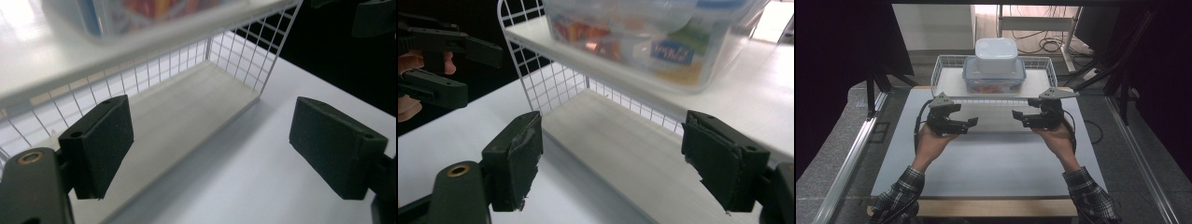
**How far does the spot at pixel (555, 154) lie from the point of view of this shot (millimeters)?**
371 millimeters

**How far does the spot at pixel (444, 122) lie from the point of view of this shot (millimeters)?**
464 millimeters

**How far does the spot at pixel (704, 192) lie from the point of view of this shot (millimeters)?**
283 millimeters

